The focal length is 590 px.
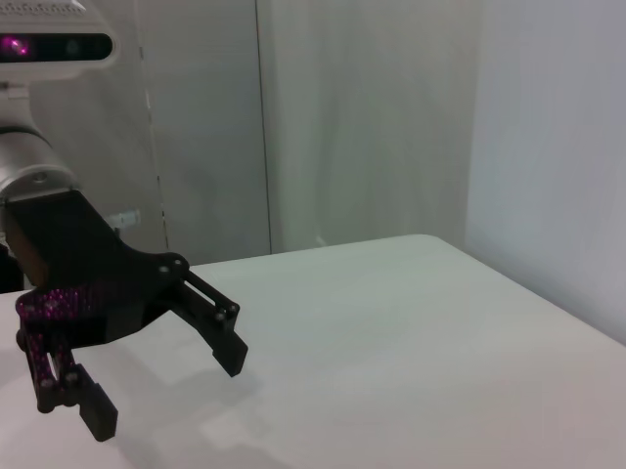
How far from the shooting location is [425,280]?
2.210ft

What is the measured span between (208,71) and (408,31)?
80.1 cm

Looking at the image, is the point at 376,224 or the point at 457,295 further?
the point at 376,224

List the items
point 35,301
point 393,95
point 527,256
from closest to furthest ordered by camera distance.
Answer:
point 35,301 < point 527,256 < point 393,95

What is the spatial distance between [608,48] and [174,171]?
4.580ft

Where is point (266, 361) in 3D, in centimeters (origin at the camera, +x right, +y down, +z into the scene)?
(-4.7, 11.0, 52.2)

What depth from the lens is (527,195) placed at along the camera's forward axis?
26.84 inches

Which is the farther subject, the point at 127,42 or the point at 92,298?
the point at 127,42

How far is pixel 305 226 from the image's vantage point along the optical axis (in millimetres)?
1648

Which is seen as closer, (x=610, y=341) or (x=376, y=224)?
(x=610, y=341)

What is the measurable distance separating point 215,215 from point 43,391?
5.242 feet

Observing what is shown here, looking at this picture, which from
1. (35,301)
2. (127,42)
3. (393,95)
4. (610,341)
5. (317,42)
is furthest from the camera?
(127,42)

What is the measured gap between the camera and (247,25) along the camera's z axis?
1.68 m

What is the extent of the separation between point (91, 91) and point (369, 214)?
878mm

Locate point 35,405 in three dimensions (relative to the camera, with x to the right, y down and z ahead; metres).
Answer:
(-0.220, 0.131, 0.463)

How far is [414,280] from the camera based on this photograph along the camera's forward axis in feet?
2.21

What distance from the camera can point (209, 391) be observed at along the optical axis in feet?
1.58

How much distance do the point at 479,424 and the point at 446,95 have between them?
0.68 meters

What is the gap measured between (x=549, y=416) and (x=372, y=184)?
0.86 metres

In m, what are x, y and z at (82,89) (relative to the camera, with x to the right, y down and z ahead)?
(-0.645, -0.401, 1.626)

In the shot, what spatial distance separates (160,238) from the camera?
182.7cm

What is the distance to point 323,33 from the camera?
1.34 m

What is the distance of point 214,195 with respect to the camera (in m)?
1.82
